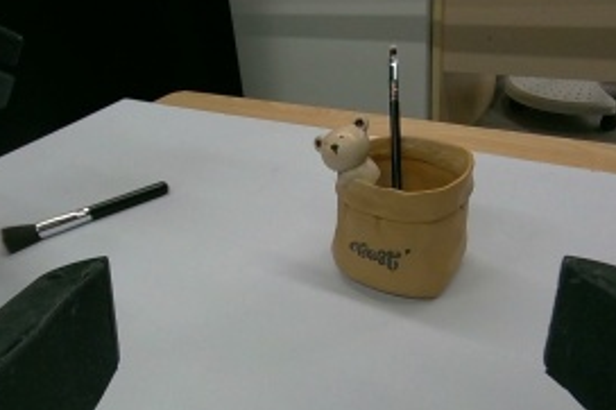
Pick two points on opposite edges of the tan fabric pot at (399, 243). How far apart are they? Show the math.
Actual size: about 9.8 cm
Opposite edges: (391, 294), (410, 139)
Size in the image = sqrt((410 - 391)^2 + (294 - 139)^2) = 156 px
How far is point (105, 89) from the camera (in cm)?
138.0
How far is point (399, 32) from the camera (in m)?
1.476
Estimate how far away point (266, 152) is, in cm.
50.2
